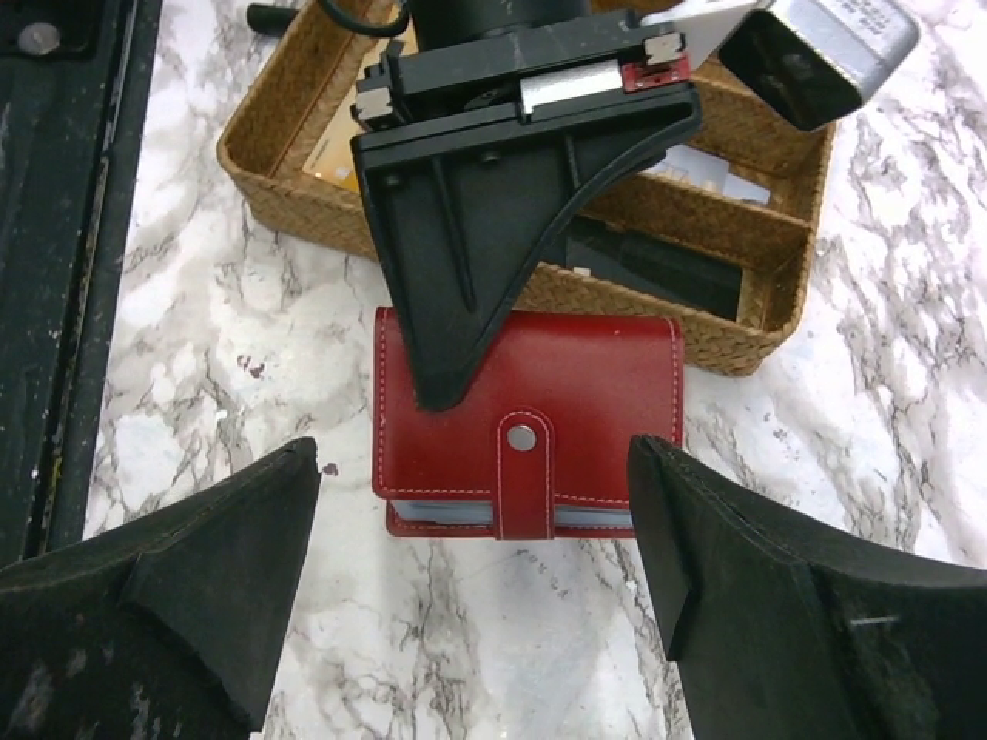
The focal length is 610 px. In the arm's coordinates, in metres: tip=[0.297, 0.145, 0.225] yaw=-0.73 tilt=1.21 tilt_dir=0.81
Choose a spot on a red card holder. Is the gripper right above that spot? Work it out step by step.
Red card holder: at (566, 386)
Going straight down, the gripper lands at: (470, 491)
Offset right in the image ≈ 0.031 m
Offset up in the image ≈ 0.032 m
Image right, in the arm's axes = (cos(yaw), sin(yaw)) = (cos(-0.73), sin(-0.73)) = (0.745, -0.667)
Image up, in the arm's axes = (-sin(yaw), cos(yaw)) = (0.667, 0.745)
Move = offset right × image right + offset up × image up = 0.031 × (0.745, -0.667) + 0.032 × (0.667, 0.745) = (0.044, 0.003) m
New position = tip + move = (0.297, 0.145) + (0.044, 0.003) = (0.341, 0.148) m
Length of the move = √(0.044² + 0.003²) = 0.044 m
Lined up (within 0.02 m)? 0.044 ≥ 0.02, so no
